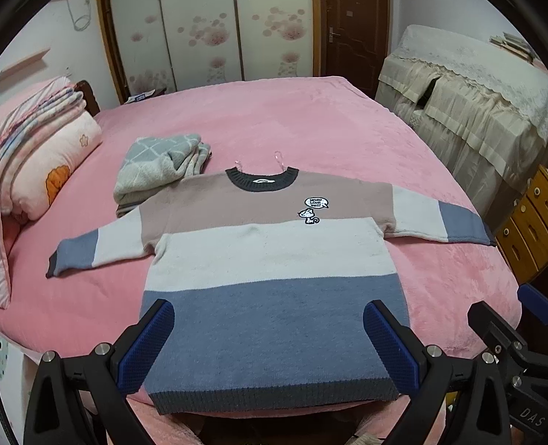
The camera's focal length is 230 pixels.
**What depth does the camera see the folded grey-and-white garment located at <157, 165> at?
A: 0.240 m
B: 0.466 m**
B

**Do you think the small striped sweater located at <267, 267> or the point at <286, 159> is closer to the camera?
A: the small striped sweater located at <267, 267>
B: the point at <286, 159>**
A

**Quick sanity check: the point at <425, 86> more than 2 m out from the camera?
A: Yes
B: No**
B

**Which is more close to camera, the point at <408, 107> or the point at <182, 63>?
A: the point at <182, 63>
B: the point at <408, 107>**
B

